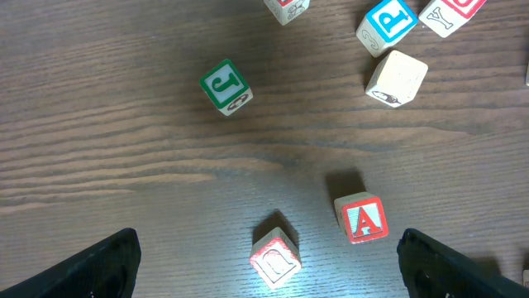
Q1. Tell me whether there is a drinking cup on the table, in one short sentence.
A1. No, there is no drinking cup on the table.

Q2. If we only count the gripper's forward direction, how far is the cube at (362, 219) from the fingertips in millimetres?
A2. 85 mm

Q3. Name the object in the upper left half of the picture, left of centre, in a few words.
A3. A green and white letter block

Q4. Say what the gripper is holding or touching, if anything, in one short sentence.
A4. The gripper isn't holding or touching anything.

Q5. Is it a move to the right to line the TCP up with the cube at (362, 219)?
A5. yes

